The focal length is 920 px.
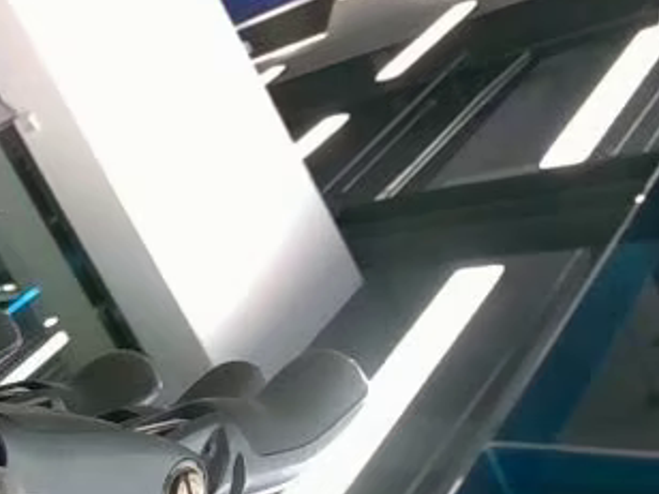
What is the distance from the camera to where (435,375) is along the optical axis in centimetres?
321.0

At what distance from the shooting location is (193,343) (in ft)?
11.43

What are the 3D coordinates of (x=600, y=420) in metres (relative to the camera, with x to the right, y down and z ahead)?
(0.696, 0.453, 2.723)

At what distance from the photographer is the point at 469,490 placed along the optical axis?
7.744 feet

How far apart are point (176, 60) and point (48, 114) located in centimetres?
57.0

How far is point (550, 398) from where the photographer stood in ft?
8.75

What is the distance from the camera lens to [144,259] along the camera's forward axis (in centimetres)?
339.0

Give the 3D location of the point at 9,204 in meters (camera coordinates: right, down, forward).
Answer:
(-1.324, -0.169, 3.665)

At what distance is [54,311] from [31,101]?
1.02 m

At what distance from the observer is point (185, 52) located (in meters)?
3.57

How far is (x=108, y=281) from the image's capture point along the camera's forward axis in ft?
11.78

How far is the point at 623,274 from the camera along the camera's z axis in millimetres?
3121

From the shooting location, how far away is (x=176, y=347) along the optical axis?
3562mm

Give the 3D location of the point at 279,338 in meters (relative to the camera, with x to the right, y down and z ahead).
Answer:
(-0.215, 0.361, 3.754)
